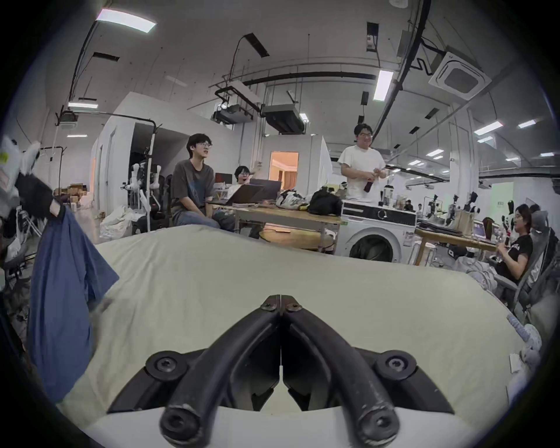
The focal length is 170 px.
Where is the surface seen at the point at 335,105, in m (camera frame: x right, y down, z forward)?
(2.484, -5.271, 5.893)

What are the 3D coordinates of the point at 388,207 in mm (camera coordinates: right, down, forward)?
(769, -119, 1018)

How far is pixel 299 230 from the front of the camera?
1934 millimetres

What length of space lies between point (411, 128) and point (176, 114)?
32.336ft

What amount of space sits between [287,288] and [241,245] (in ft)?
1.473

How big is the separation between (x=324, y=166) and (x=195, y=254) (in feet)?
21.877

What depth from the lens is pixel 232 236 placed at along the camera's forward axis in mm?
1023

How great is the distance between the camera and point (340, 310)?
401 mm

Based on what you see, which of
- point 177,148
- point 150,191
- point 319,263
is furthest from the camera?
point 177,148

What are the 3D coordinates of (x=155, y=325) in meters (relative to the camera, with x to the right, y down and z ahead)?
(-0.272, 0.223, 0.250)

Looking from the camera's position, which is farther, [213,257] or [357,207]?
[357,207]

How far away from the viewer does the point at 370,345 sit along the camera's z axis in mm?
268

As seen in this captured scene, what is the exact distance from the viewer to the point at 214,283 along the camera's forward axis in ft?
1.544

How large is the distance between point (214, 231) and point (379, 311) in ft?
3.299

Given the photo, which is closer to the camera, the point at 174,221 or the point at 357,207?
the point at 357,207

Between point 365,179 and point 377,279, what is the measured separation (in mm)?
1202

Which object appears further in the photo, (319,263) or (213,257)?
(319,263)

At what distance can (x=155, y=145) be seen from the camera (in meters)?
4.027

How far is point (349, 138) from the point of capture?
281.47 inches

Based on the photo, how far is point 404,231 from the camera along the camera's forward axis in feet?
3.163

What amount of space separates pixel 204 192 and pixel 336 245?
128.0 cm

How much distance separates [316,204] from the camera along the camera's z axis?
1.113 meters

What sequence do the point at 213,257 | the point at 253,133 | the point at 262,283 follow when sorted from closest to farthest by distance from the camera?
1. the point at 262,283
2. the point at 213,257
3. the point at 253,133
